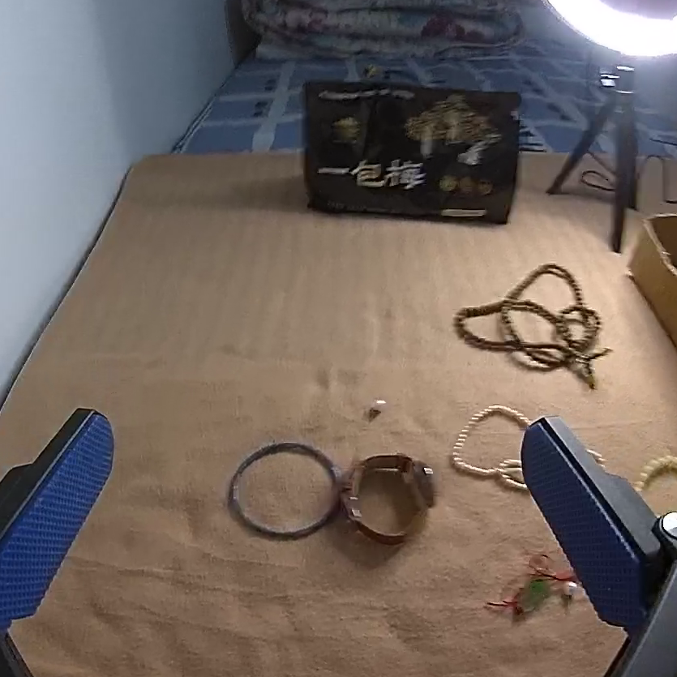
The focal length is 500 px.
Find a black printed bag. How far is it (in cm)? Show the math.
Position in the image: (410, 153)
Endpoints: (303, 143), (518, 159)
Size in the image = √((518 − 303)² + (159 − 143)²) = 216 px
True size ≈ 23.3 cm
Distance from the camera = focal length × true size ÷ size in the image = 500 × 23.3 ÷ 216 = 53.9 cm
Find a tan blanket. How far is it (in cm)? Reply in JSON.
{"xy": [228, 283], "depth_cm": 47.1}
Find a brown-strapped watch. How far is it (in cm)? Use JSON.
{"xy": [388, 498], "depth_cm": 29.5}
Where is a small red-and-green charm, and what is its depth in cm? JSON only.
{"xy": [533, 590], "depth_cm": 23.1}
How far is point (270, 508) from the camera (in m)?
0.293
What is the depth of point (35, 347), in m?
0.405
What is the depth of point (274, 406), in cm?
35.7
